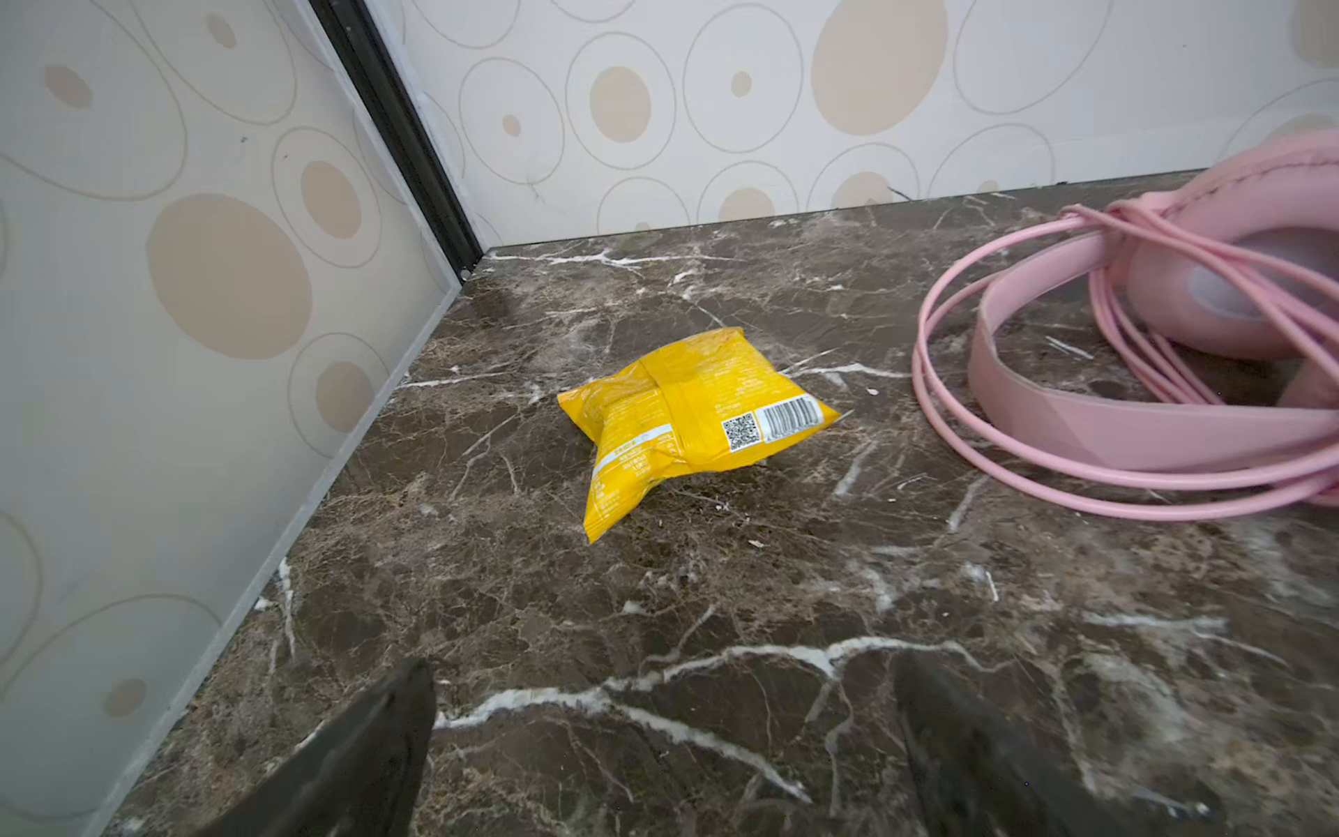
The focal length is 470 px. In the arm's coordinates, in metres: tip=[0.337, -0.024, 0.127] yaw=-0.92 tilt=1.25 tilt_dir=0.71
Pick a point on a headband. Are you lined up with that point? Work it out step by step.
Headband: at (1072, 416)
Spot straight below the gripper: (711, 793)
Error right in the image ~ 0.177 m
Error up in the image ~ 0.117 m
Image right, in the arm's axes = (cos(yaw), sin(yaw)) = (cos(-0.92), sin(-0.92)) = (0.606, -0.796)
Image up, in the arm's axes = (-sin(yaw), cos(yaw)) = (0.796, 0.606)
Move = error right * image right + error up * image up = 0.177 * (0.606, -0.796) + 0.117 * (0.796, 0.606) = (0.200, -0.070) m
New position = tip + move = (0.337, -0.024) + (0.200, -0.070) = (0.537, -0.094) m
Distance to move = sqrt(0.200**2 + (-0.070)**2) = 0.212 m
Lined up (within 0.02 m)? 0.212 >= 0.02, so no
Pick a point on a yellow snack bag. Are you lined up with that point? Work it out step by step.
Yellow snack bag: at (688, 413)
Spot straight below the gripper: (711, 793)
Error right in the image ~ 0.005 m, after correcting for the viewing angle (in raw pixels, the point is left of the landing spot)
Error up in the image ~ 0.131 m
Image right, in the arm's axes = (cos(yaw), sin(yaw)) = (cos(-0.92), sin(-0.92)) = (0.606, -0.796)
Image up, in the arm's axes = (-sin(yaw), cos(yaw)) = (0.796, 0.606)
Move = error right * image right + error up * image up = 0.005 * (0.606, -0.796) + 0.131 * (0.796, 0.606) = (0.107, 0.075) m
New position = tip + move = (0.337, -0.024) + (0.107, 0.075) = (0.444, 0.051) m
Distance to move = sqrt(0.107**2 + 0.075**2) = 0.131 m
Lined up (within 0.02 m)? 0.131 >= 0.02, so no
